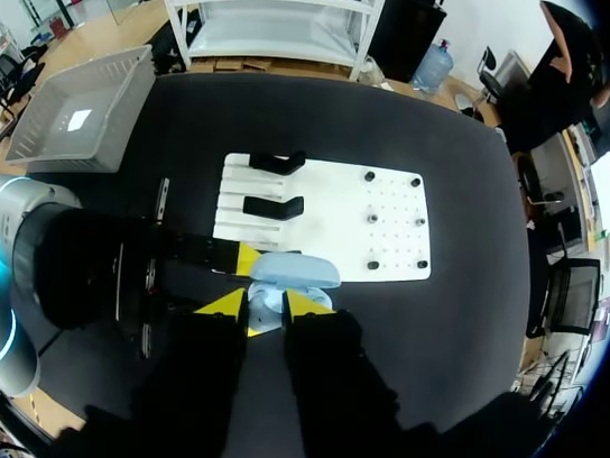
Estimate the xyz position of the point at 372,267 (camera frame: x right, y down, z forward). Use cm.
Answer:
(8.5, 4.9, 28.6)

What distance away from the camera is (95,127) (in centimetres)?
28.3

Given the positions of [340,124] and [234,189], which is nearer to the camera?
[234,189]

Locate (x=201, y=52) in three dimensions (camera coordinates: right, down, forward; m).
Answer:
(-0.623, -1.117, 1.085)

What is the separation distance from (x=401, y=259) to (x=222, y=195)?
25.2cm

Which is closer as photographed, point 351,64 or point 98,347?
point 98,347

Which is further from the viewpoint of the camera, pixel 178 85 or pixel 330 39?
pixel 330 39

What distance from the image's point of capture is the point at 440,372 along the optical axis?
0.279 metres

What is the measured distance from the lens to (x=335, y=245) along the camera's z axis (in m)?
0.293

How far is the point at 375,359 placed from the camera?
0.271m

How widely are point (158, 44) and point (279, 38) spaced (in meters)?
0.857

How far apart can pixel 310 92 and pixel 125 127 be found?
1.020ft

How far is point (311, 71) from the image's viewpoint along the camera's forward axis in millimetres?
1304

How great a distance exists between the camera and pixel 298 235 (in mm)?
288

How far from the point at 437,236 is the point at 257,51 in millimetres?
1446

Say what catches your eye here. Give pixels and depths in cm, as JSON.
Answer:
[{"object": "pale blue earbud case", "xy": [292, 273], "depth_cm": 12.1}]

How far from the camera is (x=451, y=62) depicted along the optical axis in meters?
1.091

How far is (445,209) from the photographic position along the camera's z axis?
340 mm
